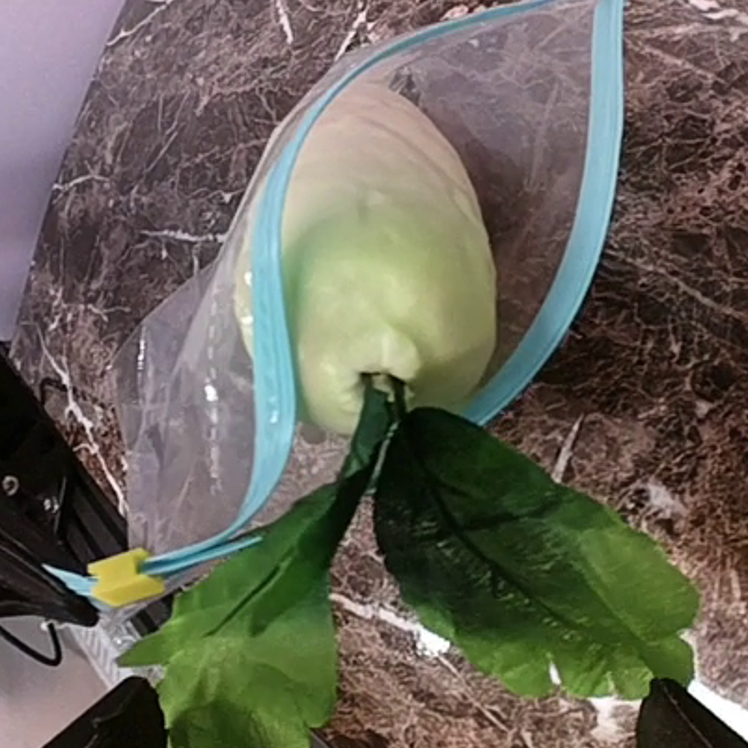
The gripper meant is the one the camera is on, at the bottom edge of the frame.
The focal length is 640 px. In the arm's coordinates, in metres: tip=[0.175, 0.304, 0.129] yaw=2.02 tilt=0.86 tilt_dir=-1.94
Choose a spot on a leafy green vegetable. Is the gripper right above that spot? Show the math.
Leafy green vegetable: pixel (513, 564)
Spot straight below the gripper: (637, 601)
Error right in the image ~ 0.008 m (measured parallel to the ground, though from here the point appears left of the landing spot)
Error up in the image ~ 0.025 m
Image right, in the arm's axes = (cos(yaw), sin(yaw)) = (cos(2.02), sin(2.02)) = (-0.434, 0.901)
Image up, in the arm's axes = (-sin(yaw), cos(yaw)) = (-0.901, -0.434)
Move = error right * image right + error up * image up = 0.008 * (-0.434, 0.901) + 0.025 * (-0.901, -0.434) = (-0.026, -0.004) m
Goal = tip + move = (0.175, 0.304) + (-0.026, -0.004) = (0.149, 0.300) m
Length of the move = sqrt((-0.026)**2 + (-0.004)**2) = 0.026 m
Lined up (within 0.02 m)? 0.026 >= 0.02, so no
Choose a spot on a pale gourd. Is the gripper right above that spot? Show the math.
Pale gourd: pixel (388, 265)
Spot straight below the gripper: (637, 601)
Error right in the image ~ -0.015 m
Error up in the image ~ 0.083 m
Image right, in the arm's axes = (cos(yaw), sin(yaw)) = (cos(2.02), sin(2.02)) = (-0.434, 0.901)
Image up, in the arm's axes = (-sin(yaw), cos(yaw)) = (-0.901, -0.434)
Move = error right * image right + error up * image up = -0.015 * (-0.434, 0.901) + 0.083 * (-0.901, -0.434) = (-0.068, -0.050) m
Goal = tip + move = (0.175, 0.304) + (-0.068, -0.050) = (0.107, 0.254) m
Length of the move = sqrt((-0.068)**2 + (-0.050)**2) = 0.084 m
Lined up (within 0.02 m)? 0.084 >= 0.02, so no
